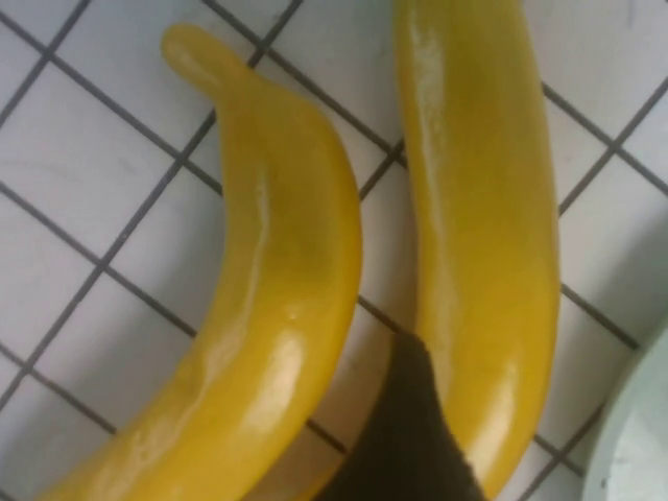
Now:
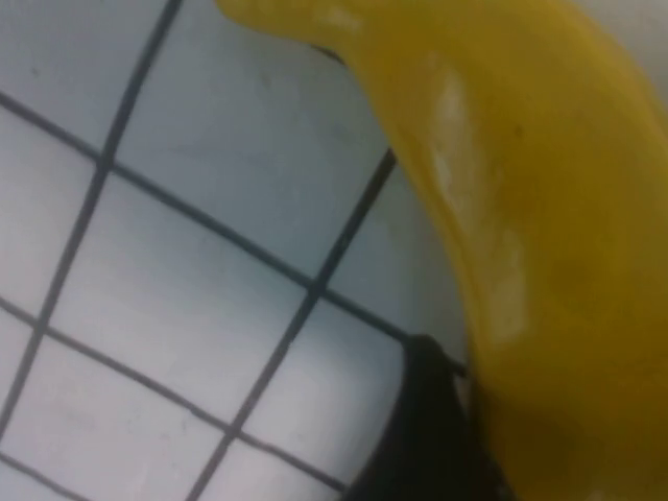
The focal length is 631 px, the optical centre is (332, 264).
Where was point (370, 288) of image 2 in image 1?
[138, 269]
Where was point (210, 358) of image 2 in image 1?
[17, 309]
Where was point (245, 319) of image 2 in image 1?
[47, 283]
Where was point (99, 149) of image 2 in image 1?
out of view
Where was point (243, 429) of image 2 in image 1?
[35, 367]
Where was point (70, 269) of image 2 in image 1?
out of view
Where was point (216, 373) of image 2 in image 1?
[20, 321]
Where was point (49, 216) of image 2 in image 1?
out of view
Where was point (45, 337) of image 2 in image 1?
out of view
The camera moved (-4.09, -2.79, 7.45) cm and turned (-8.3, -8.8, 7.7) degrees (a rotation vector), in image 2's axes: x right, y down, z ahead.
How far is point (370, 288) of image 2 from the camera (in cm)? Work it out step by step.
In image 1: (138, 269)
Lens distortion: small
With the camera's turn undone = (138, 269) rotated by (8.3, 8.8, -7.7) degrees = (235, 198)
Parallax in x = 235 - 370 = -135 px
Pixels from centre = 235 - 332 = -97 px
Depth = (focal length * move right - pixels from centre * move ahead) / parallax = (631 * (-4.09) - (-97) * 7.45) / (-135) = (-2580.79 - (-722.65)) / (-135) = -1858.14 / (-135) = 13.8 cm
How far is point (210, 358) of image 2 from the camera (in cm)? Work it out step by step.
In image 1: (17, 309)
Lens distortion: small
With the camera's turn undone = (17, 309) rotated by (8.3, 8.8, -7.7) degrees = (133, 251)
Parallax in y = 251 - 358 = -107 px
Pixels from centre = 251 - 264 = -13 px
Depth = (focal length * move down - pixels from centre * move ahead) / parallax = (631 * (-2.79) - (-13) * 7.45) / (-107) = (-1760.49 - (-96.85)) / (-107) = -1663.64 / (-107) = 15.5 cm
